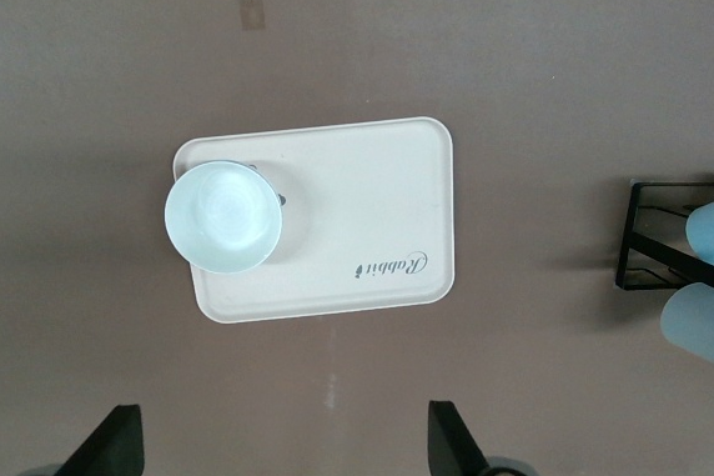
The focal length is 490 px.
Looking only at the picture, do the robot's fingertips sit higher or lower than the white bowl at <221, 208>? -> lower
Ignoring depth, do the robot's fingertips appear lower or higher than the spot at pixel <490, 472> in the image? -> higher
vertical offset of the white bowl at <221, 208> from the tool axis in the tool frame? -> up by 5.3 centimeters
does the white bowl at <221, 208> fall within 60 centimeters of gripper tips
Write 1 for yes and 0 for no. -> 1
